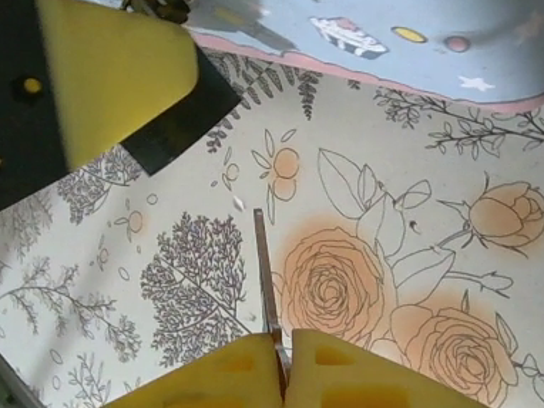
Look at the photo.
Q1. How far away from the viewer does the point at (466, 23) sit? Report lengths in inches.
A1. around 3.3 inches

Q2. Is the point at (373, 7) more remote from the camera than the point at (261, 208)? Write 1 for yes and 0 for no.
A2. 0

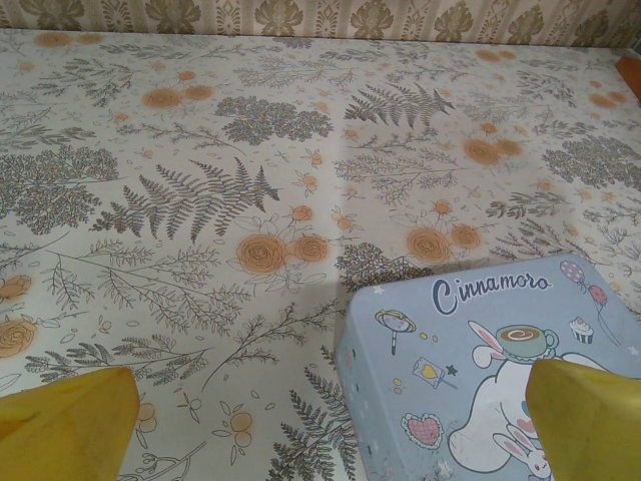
Q3. How far away from the viewer does the point at (3, 363) sit? Report lengths in inches.
A3. around 9.5 inches

Q4. Is the point at (34, 79) more remote from the camera than the point at (244, 416)? Write 1 for yes and 0 for no.
A4. 1

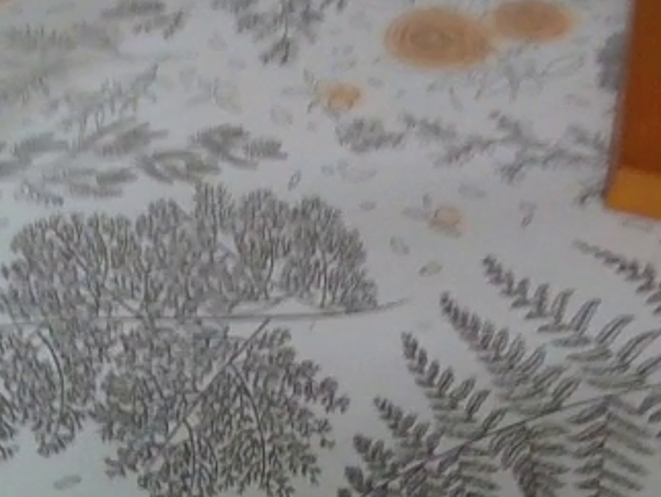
Q5. How far away from the viewer does the point at (450, 399) sit? Report lengths in inches.
A5. around 8.2 inches

Q6. Is the point at (202, 206) more remote from the camera than the point at (31, 483)? Write 1 for yes and 0 for no.
A6. 1

